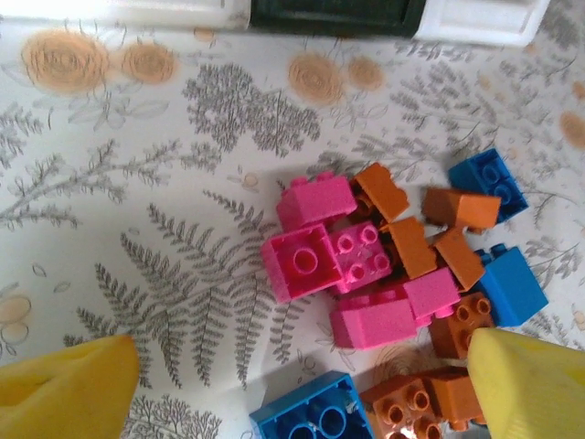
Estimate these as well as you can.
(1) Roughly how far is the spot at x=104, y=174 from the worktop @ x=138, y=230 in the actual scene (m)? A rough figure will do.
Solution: About 0.03 m
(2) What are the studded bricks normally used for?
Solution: They are toys that are snapped together to build things.
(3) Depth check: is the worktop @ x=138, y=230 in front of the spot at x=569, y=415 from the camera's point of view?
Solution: No
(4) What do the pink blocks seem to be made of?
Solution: Hard, glossy plastic
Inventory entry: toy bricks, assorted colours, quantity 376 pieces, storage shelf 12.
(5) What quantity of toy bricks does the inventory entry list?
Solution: The entry lists 376 pieces.
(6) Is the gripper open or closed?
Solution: It is open
